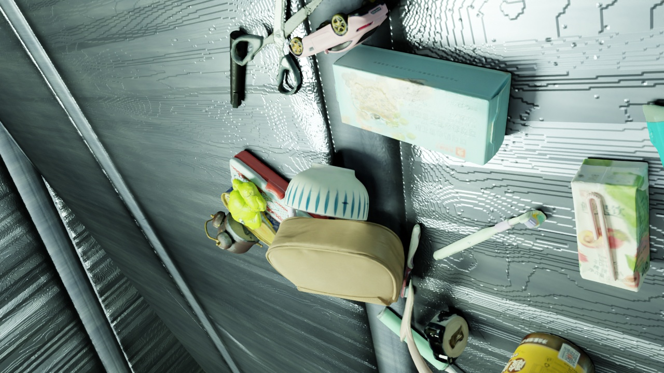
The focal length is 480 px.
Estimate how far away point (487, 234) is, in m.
0.567
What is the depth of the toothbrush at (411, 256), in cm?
70.8
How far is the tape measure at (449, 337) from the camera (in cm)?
72.0
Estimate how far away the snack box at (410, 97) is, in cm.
47.7
